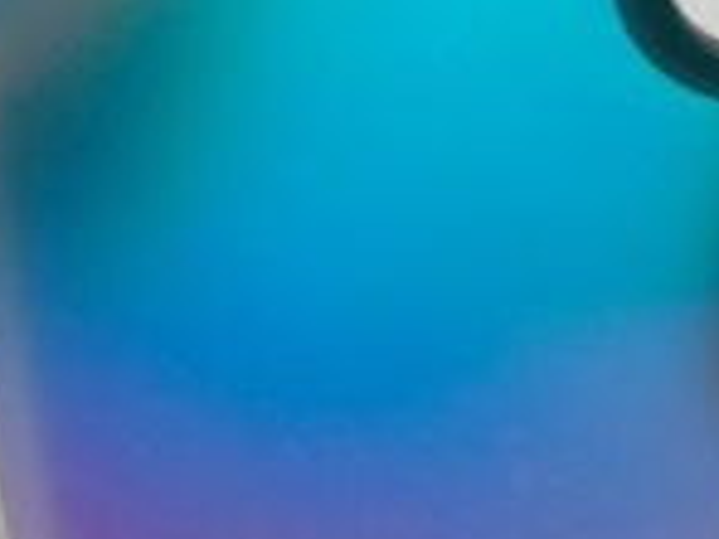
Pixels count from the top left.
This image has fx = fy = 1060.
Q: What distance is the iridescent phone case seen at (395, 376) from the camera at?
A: 79 mm
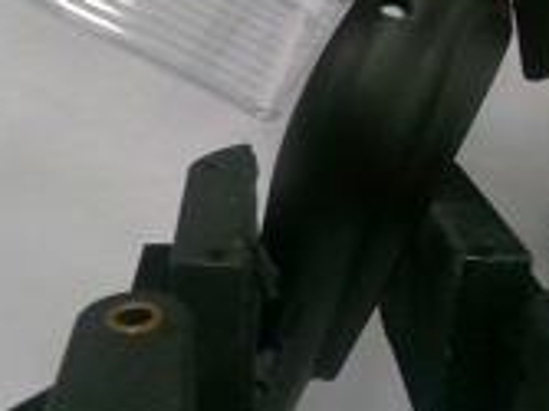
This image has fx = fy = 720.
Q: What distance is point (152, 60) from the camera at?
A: 316 mm
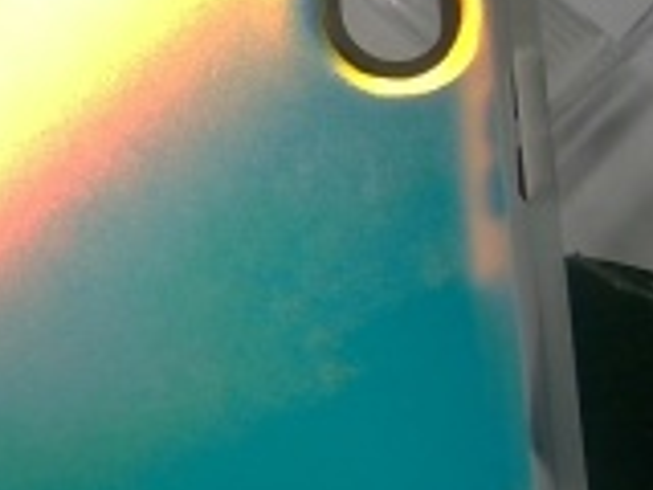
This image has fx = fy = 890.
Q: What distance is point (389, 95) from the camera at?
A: 87 mm
